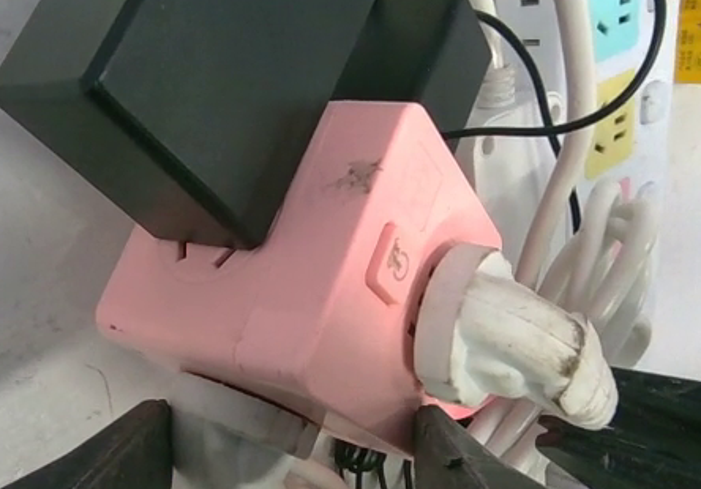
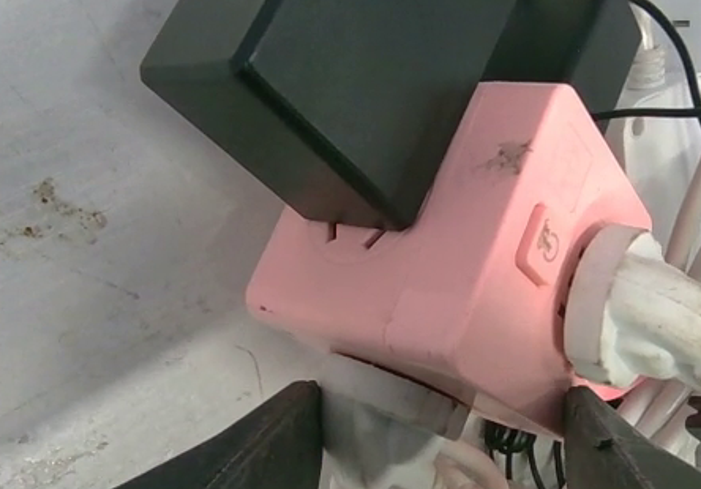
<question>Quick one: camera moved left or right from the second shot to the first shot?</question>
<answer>right</answer>
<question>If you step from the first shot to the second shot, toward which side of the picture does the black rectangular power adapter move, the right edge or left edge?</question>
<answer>right edge</answer>
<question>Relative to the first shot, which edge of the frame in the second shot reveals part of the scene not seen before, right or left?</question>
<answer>left</answer>
